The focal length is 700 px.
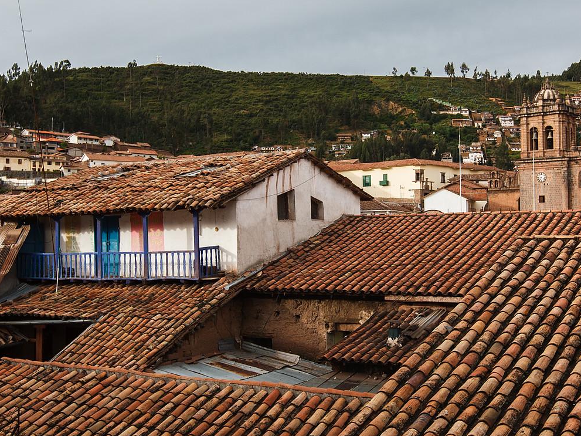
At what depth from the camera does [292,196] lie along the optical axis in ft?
57.3

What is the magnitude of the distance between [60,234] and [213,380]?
9655 mm

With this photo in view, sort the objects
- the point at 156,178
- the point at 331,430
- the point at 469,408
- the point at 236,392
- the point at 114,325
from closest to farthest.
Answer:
the point at 469,408, the point at 331,430, the point at 236,392, the point at 114,325, the point at 156,178

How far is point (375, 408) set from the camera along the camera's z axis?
7228 millimetres

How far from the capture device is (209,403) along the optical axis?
30.7ft

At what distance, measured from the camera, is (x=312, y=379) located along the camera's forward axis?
1181 cm

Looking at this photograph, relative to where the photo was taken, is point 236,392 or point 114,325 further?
point 114,325

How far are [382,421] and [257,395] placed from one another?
2764 millimetres

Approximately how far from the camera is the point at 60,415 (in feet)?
32.9

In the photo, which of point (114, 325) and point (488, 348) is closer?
point (488, 348)

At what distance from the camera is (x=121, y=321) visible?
14.3 meters

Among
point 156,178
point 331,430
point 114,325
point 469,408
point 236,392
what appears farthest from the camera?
point 156,178

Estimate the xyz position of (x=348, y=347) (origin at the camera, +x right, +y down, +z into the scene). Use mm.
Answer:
(962, 2113, 11457)

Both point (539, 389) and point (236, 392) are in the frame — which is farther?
point (236, 392)

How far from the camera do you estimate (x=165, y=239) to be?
16.4 m

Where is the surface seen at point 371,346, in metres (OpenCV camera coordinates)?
(1.32, 2.08, 11.32)

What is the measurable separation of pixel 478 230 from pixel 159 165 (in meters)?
9.57

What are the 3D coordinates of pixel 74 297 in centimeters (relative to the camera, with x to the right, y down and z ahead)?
(-501, 186, 1671)

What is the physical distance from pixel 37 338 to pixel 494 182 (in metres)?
49.3

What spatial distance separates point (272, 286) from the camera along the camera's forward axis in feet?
48.1

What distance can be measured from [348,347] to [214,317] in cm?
366

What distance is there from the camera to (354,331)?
43.4 feet

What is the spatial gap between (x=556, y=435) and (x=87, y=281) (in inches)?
538
